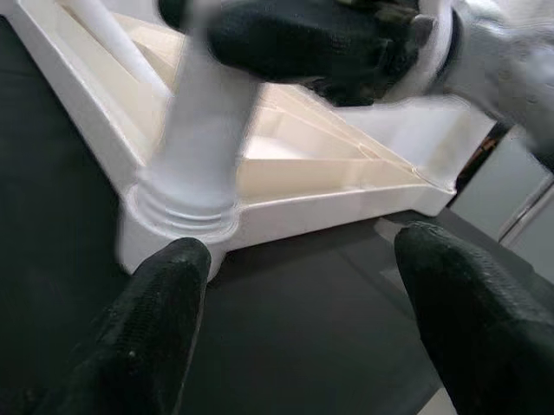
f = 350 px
How far does the camera sit from the spot at pixel <262, 254> (millimeters)?
268 millimetres.
From this vantage point, how far off is the spot at pixel <385, 368> (millimeters)?
The depth is 223 millimetres.
Compute the depth of the spot at pixel <278, 291> in camera coordinates. In millimeters, please.
It's 243 millimetres away.
